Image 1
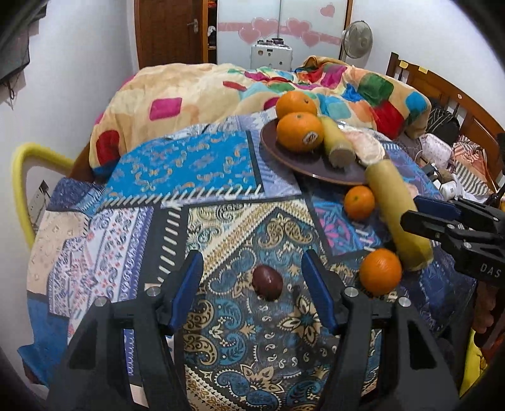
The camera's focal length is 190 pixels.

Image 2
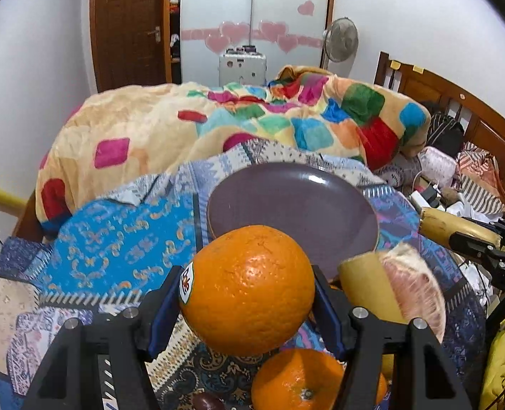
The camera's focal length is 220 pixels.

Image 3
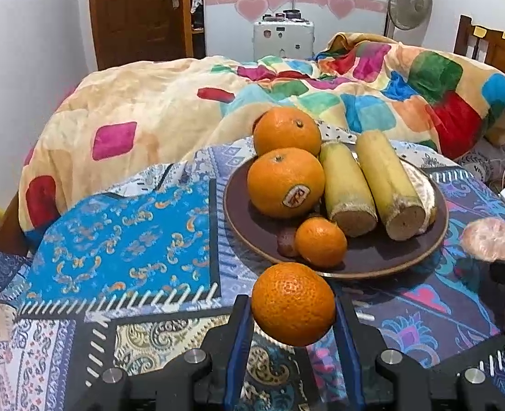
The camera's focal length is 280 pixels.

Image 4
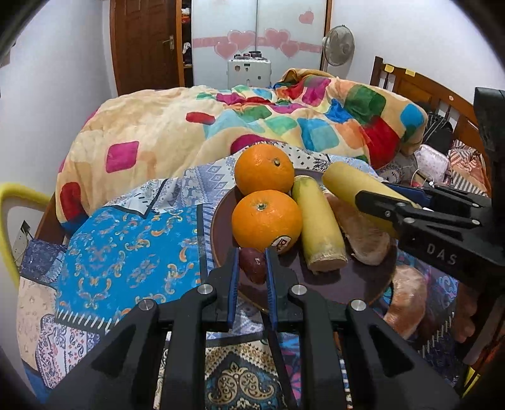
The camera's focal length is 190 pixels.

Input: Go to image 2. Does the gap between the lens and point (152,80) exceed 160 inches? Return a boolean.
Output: false
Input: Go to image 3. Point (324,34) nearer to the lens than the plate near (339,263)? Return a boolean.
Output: false
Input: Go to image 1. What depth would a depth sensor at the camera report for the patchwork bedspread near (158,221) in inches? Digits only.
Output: 6.9
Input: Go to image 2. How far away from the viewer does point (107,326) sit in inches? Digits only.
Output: 2.3
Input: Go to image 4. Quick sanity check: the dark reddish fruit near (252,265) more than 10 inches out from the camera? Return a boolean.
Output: false
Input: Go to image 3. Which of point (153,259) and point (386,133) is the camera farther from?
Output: point (386,133)
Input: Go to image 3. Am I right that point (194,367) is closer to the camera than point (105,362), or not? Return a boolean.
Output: true
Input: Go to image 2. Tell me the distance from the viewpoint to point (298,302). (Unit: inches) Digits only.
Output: 3.1
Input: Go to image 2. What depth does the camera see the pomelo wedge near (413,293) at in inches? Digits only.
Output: 5.5
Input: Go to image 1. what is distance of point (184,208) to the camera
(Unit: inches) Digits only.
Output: 7.4
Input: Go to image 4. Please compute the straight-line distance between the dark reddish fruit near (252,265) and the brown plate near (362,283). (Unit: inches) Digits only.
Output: 4.2
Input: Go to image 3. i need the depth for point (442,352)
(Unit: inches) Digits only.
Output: 5.0
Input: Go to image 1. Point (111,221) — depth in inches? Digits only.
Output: 6.7
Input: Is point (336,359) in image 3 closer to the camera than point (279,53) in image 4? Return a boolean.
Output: true
